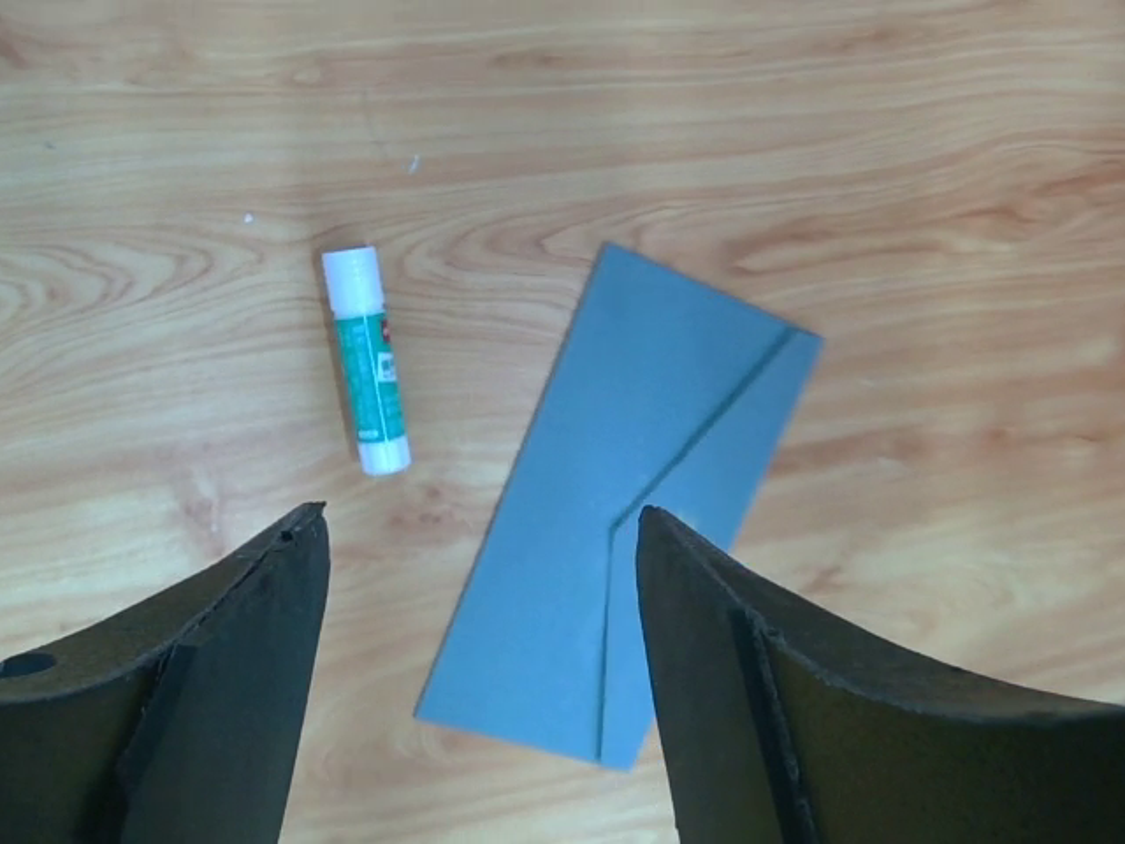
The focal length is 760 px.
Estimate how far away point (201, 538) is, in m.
0.300
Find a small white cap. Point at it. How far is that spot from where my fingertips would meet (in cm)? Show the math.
Where the fingertips would meet: pixel (481, 518), depth ≈ 14.9 cm
Small white cap: pixel (352, 273), depth ≈ 27.2 cm
Ahead = object depth - fingertip depth = 27.2 - 14.9 = 12.3 cm
Right of the fingertips ≈ -4.7 cm
Down from the fingertips ≈ -7.3 cm
Total distance = √(ahead² + right² + down²) = √(12.3² + (-4.7)² + (-7.3)²) = 15.1 cm
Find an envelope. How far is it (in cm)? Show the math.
Position in the image: (684, 368)
Edge pixels: (521, 743), (715, 290)
Size in the image = √((715 - 521)² + (743 - 290)²) = 493 px
Real size ≈ 21.9 cm
Depth = focal length · real size / size in the image = 760 · 21.9 / 493 = 33.8 cm
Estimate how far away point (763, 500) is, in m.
0.347
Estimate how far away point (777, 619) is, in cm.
9.2
